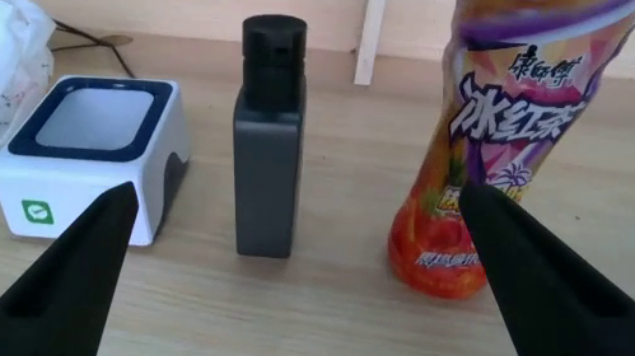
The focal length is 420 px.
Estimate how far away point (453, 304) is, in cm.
24.2
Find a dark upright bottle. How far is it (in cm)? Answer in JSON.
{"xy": [271, 148], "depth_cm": 20.8}
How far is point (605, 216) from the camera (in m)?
0.310
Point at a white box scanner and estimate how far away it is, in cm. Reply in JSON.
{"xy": [94, 160], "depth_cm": 24.8}
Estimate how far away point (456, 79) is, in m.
0.178
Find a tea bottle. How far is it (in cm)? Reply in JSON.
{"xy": [502, 134], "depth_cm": 17.6}
